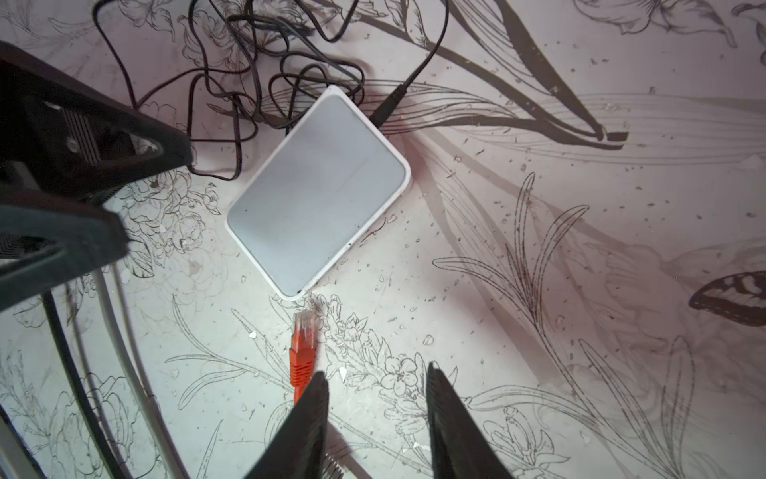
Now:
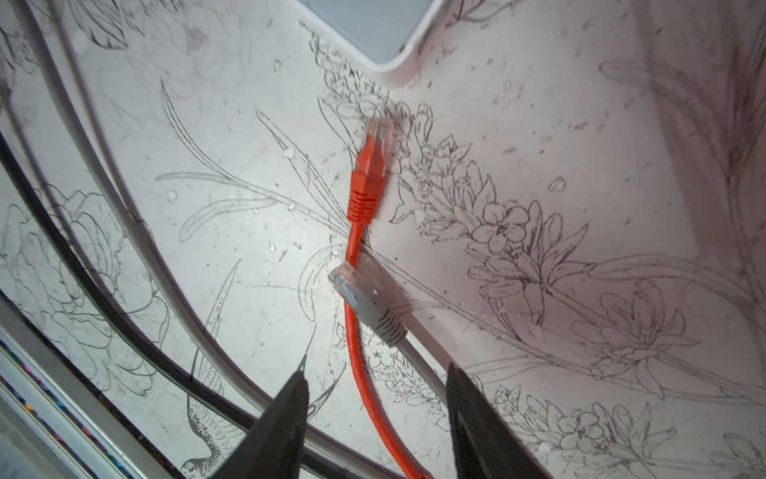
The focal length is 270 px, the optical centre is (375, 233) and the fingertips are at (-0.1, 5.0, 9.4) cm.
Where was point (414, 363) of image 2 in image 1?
out of view
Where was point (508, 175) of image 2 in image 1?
[395, 336]
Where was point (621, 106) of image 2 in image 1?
[452, 284]
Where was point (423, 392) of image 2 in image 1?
out of view
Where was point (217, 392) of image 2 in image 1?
out of view
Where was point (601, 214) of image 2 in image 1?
[462, 358]
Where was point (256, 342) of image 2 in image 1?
out of view
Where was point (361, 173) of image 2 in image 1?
[294, 351]
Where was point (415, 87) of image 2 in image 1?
[327, 284]
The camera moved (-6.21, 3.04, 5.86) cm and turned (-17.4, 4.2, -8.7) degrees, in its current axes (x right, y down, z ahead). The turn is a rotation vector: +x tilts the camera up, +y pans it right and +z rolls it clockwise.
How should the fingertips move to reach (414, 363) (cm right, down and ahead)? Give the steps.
Same point in image 1: out of view, so can't triangulate
Depth by eye ≈ 13.3 cm
Right of the camera ≈ 1.9 cm
Down from the camera ≈ 6.0 cm
Offset = (right, down, depth) − fingertips = (1.9, 6.0, 13.3) − (-0.1, 5.0, 9.4) = (2.0, 1.0, 3.9) cm
If I closed now, would that point be between the fingertips? no
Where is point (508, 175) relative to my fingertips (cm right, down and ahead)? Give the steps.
Same point in image 1: (395, 336)
Lens distortion: small
Without the rotation = (395, 336) rotated by (17.4, -4.2, 8.7) degrees = (366, 250)
Disparity in x = 366 − 508 = -142 px
Pixels from centre = 366 − 375 = -9 px
Depth = (focal length × move right − pixels from centre × move ahead) / disparity = (270 × (-6.21) − (-9) × 5.86) / (-142) = (-1676.7 − (-52.74)) / (-142) = -1623.96 / (-142) = 11.4 cm
Right of the camera ≈ 5.6 cm
Down from the camera ≈ -2.3 cm
Offset = (right, down, depth) − fingertips = (5.6, -2.3, 11.4) − (-0.1, 5.0, 9.4) = (5.7, -7.3, 2.0) cm
If I closed now, would that point be between the fingertips? no
